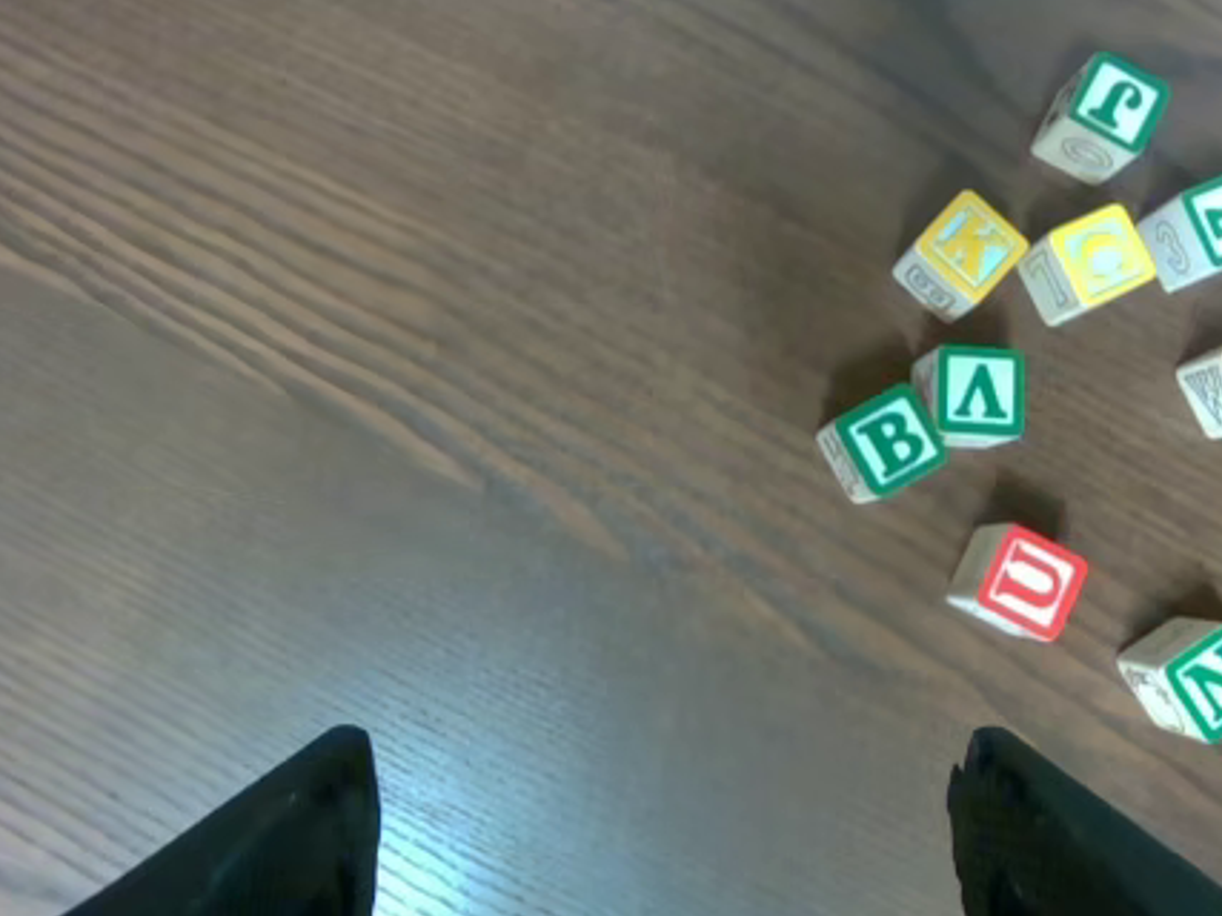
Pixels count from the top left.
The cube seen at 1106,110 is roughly 3.4 cm across.
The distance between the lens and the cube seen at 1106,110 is 32.8 cm.
